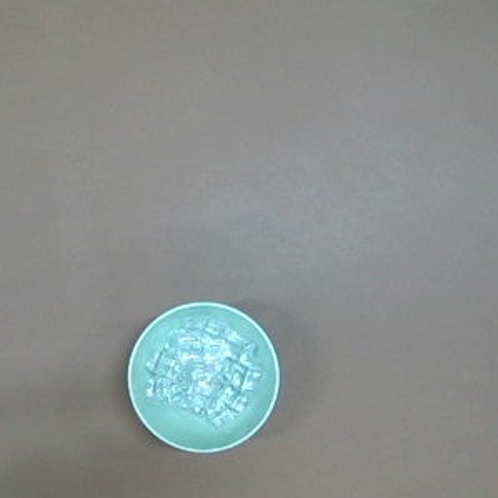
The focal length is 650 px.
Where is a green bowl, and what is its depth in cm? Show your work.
Location: (177, 427)
Opposite edges: (204, 302), (204, 452)
Apparent size = 452 − 302 = 150 px
True size ≈ 13.7 cm
Distance = focal length × true size ÷ apparent size = 650 × 13.7 ÷ 150 = 59.4 cm
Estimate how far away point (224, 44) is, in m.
0.610
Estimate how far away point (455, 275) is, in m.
0.627
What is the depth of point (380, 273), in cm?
62.5
